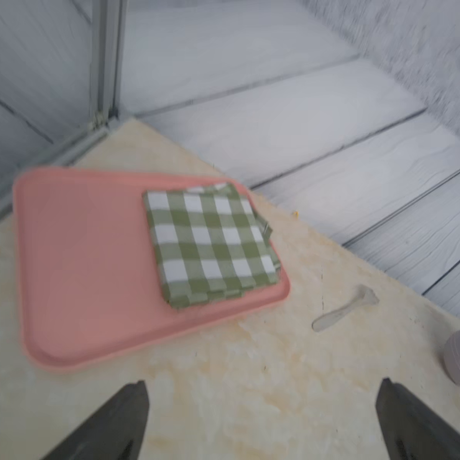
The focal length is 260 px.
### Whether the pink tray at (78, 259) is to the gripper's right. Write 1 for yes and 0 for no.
0

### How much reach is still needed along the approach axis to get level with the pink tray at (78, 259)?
Along where the gripper points, the separation between its tips and the pink tray at (78, 259) is 7.0 in.

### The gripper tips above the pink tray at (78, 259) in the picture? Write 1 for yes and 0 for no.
0.

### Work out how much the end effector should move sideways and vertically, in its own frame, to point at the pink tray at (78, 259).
The sideways and vertical offset from the gripper's axis to the pink tray at (78, 259) is 7.5 in to the left and 2.0 in down.

